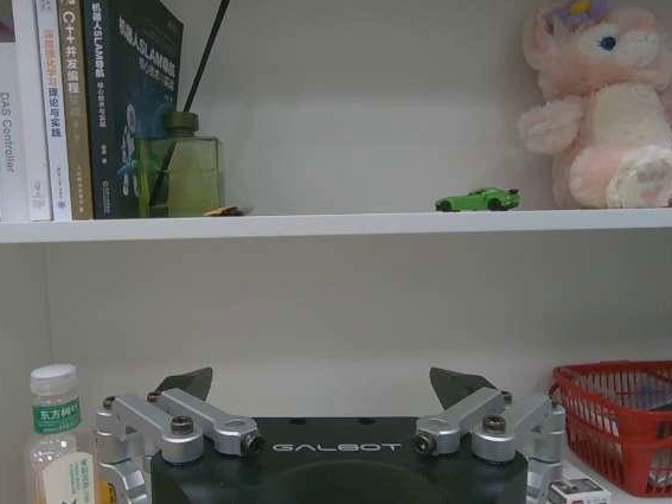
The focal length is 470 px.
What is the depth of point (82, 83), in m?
0.441
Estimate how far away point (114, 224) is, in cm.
40.6
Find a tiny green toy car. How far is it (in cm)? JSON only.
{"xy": [478, 201], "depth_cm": 46.9}
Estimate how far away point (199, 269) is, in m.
0.655
